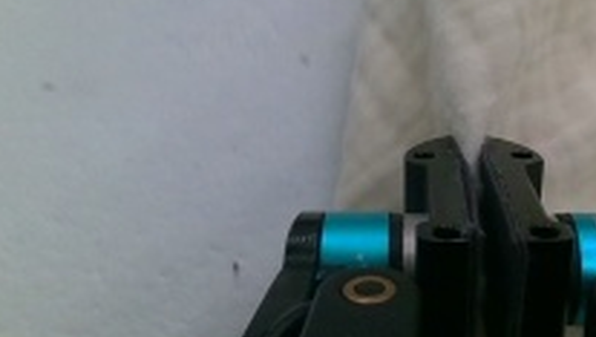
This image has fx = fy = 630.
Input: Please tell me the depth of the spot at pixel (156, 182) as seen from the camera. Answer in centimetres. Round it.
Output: 13 cm
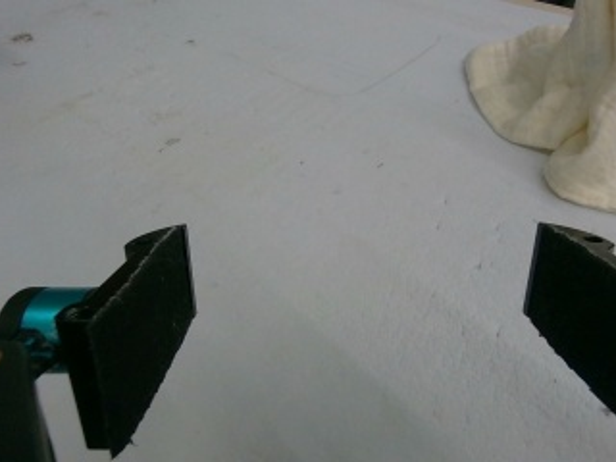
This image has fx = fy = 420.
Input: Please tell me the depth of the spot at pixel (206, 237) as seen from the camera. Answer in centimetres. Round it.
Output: 20 cm
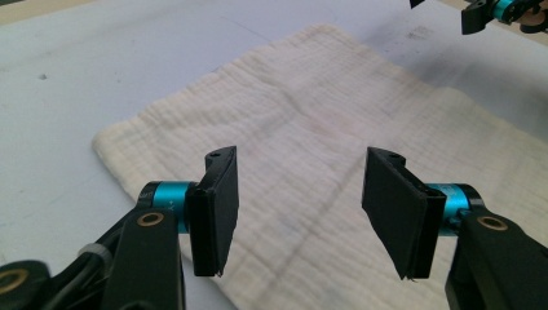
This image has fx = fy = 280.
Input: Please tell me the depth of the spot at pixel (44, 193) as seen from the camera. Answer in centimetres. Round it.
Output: 17 cm
